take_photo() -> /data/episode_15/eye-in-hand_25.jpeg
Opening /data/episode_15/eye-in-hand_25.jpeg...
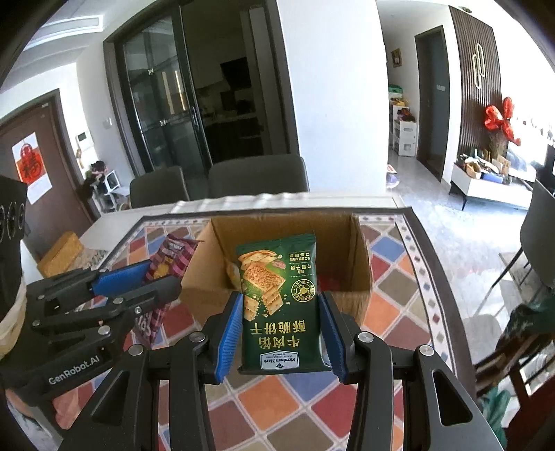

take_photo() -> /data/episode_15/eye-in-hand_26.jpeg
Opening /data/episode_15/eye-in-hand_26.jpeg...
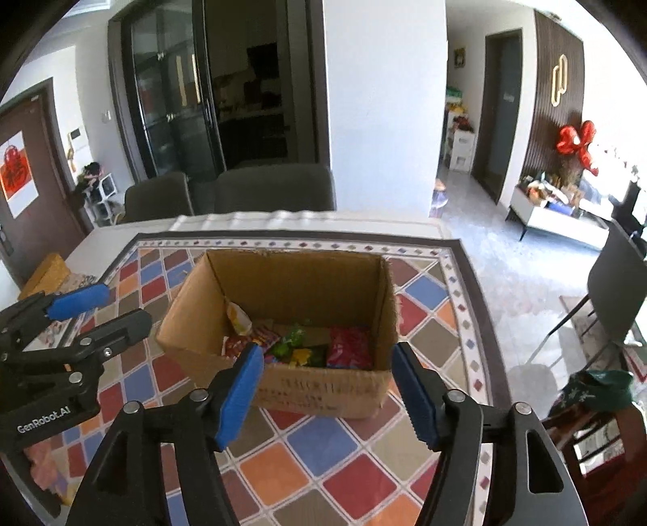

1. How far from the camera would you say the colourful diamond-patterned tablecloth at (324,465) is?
around 9 inches
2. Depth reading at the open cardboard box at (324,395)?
around 8 inches
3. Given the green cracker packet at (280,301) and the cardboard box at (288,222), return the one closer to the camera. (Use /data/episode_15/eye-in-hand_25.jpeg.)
the green cracker packet
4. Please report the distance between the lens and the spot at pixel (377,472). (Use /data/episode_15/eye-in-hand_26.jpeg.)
around 9 inches
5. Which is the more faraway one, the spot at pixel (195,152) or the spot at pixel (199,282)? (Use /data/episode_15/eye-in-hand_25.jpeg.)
the spot at pixel (195,152)
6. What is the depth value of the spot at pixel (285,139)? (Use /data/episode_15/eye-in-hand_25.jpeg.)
around 55 inches
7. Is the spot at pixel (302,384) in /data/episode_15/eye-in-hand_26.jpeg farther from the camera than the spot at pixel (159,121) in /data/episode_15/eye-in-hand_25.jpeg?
no
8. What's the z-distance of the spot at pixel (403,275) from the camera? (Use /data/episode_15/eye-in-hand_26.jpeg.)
around 18 inches
